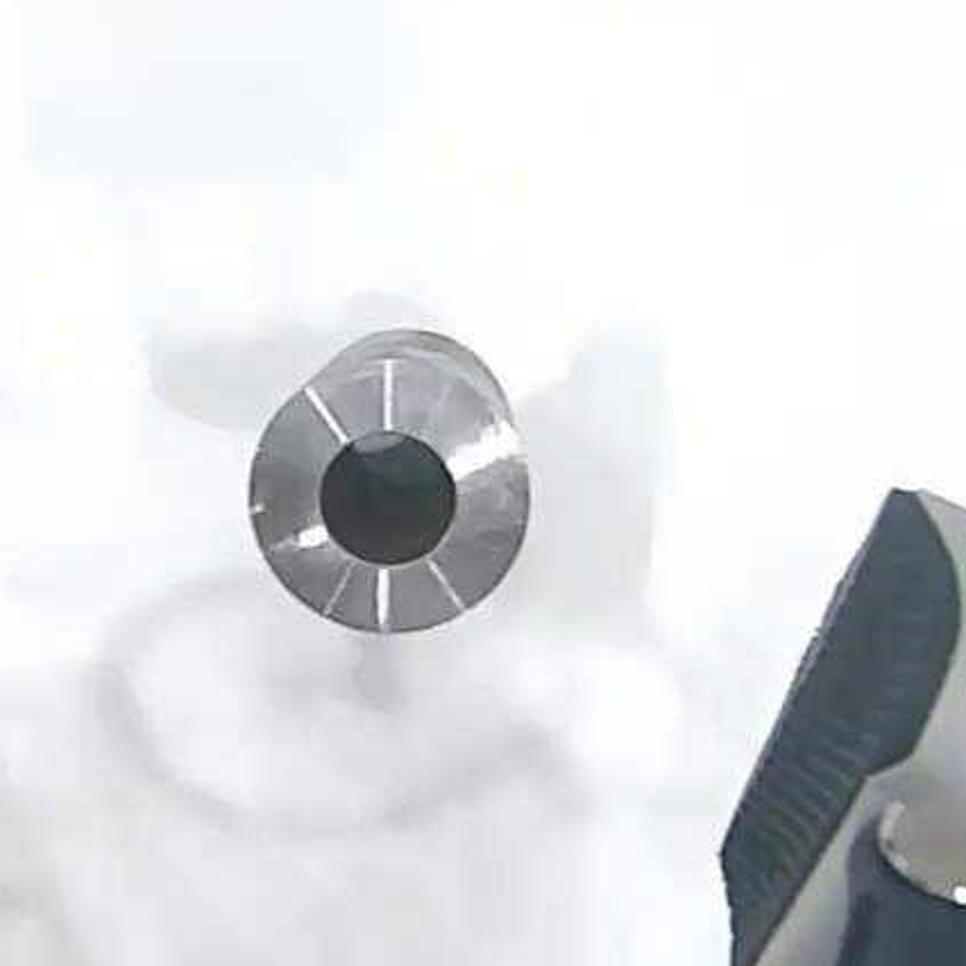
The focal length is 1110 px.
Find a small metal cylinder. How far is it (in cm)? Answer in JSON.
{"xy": [388, 513], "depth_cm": 14.3}
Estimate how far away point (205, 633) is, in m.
0.210
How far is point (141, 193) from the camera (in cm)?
19.3
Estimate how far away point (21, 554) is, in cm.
21.0
